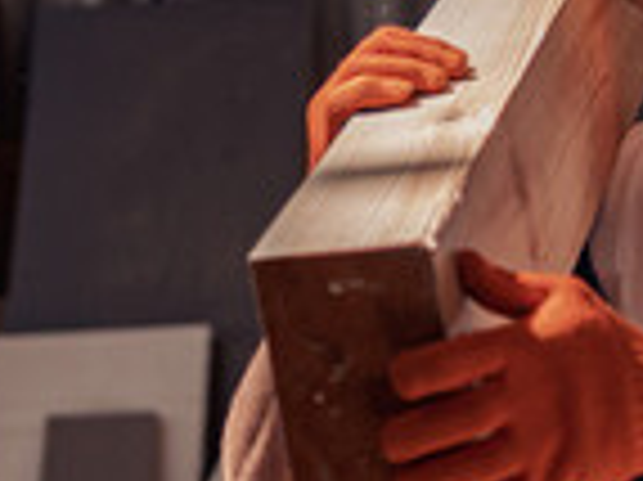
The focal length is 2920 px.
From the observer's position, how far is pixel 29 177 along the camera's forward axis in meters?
5.77

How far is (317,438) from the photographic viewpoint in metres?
1.63

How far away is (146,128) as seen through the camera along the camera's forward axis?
5749 millimetres

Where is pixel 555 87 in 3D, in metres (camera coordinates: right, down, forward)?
(0.17, -0.11, 2.11)

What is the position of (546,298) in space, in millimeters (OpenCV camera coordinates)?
(127, 33, 1646)

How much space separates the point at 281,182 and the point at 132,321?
391mm

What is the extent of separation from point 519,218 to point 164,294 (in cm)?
373

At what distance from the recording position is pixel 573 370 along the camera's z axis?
63.2 inches

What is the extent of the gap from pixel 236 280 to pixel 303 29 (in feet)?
1.75

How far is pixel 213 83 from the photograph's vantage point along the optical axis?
5760 mm

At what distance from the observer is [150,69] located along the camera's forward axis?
19.0 ft

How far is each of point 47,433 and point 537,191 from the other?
361 cm

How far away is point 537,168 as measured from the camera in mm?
2012

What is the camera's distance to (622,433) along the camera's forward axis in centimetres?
163

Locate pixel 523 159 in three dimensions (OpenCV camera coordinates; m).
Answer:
(0.14, -0.05, 1.96)

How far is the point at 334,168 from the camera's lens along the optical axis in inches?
72.3

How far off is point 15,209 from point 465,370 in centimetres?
448

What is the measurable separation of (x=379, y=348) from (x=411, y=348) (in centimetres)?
2
